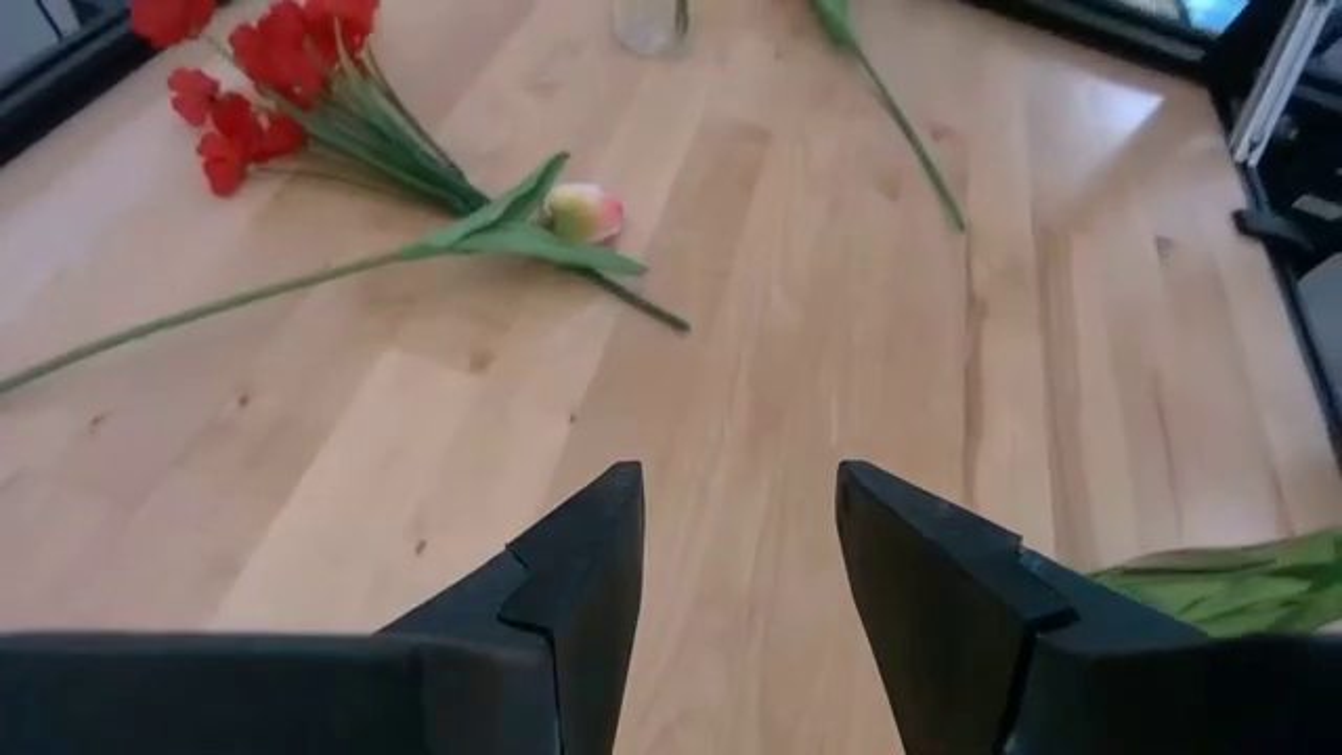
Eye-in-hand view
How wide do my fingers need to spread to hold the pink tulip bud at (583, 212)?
That'd be about 4.2 centimetres.
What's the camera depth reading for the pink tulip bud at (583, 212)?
Looks like 34.5 centimetres.
